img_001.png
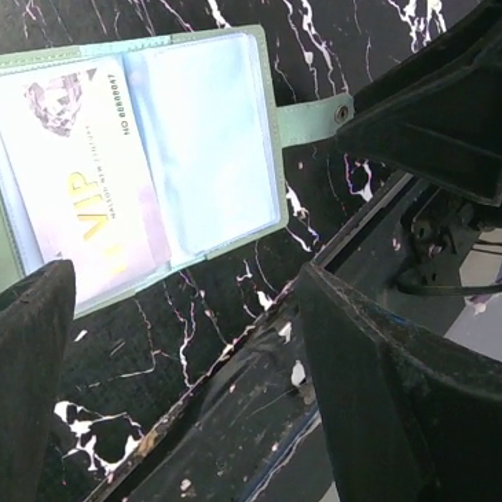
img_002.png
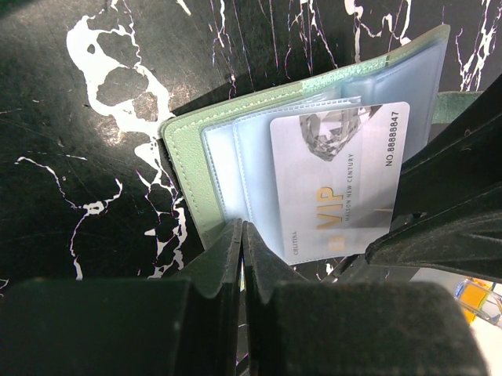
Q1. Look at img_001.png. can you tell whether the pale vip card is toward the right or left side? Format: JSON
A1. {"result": "left"}

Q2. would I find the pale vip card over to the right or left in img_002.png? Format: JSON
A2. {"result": "right"}

